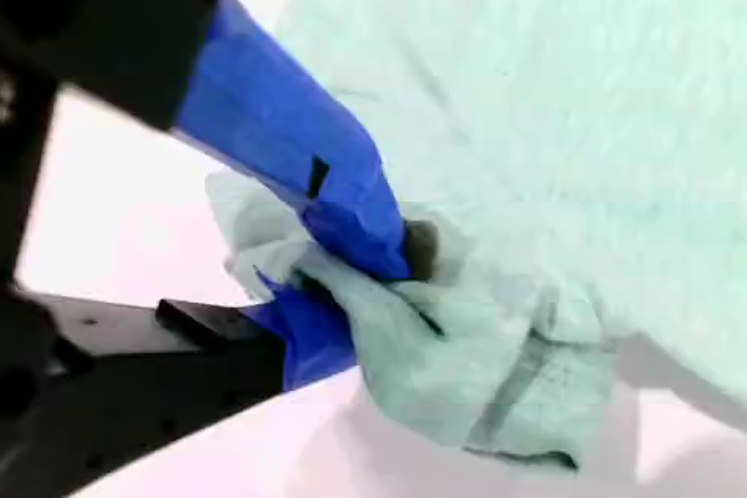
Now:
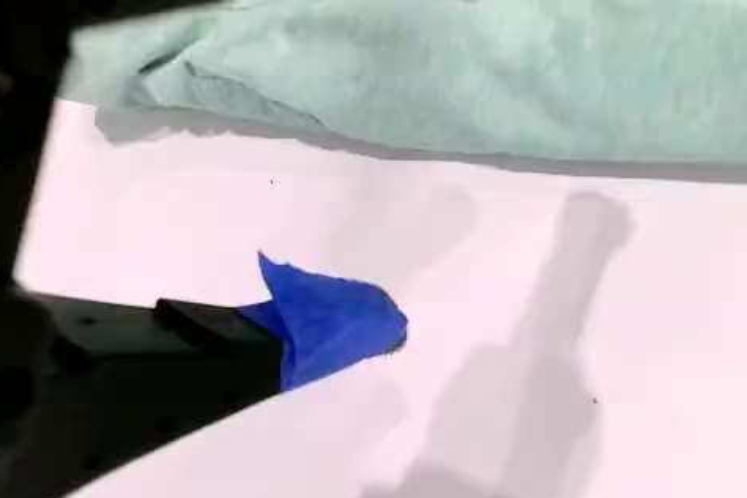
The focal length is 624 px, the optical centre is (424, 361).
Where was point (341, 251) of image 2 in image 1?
out of view
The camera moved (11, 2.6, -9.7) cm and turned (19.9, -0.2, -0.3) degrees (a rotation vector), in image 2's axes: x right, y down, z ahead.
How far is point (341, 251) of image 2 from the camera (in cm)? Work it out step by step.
In image 1: out of view, so can't triangulate
Depth ≈ 18.1 cm
